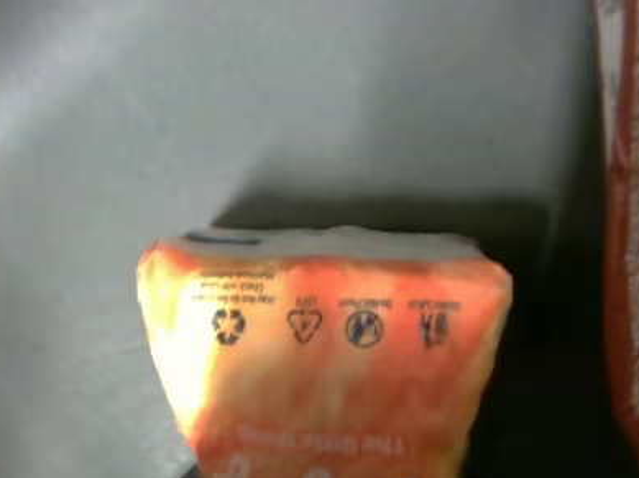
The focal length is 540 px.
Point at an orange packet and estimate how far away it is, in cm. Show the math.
Position in the image: (324, 330)
Opposite edges: (173, 409), (477, 409)
Apparent size = 477 - 173 = 304 px
Physical size ≈ 4.0 cm
Depth = focal length * physical size / apparent size = 540 * 4.0 / 304 = 7.1 cm
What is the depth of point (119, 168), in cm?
9.8
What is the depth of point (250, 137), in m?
0.093
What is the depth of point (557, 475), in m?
0.092
